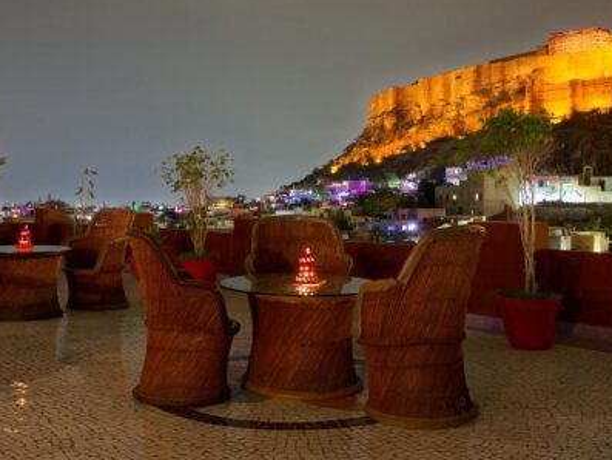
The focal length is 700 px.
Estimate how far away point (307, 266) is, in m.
4.48
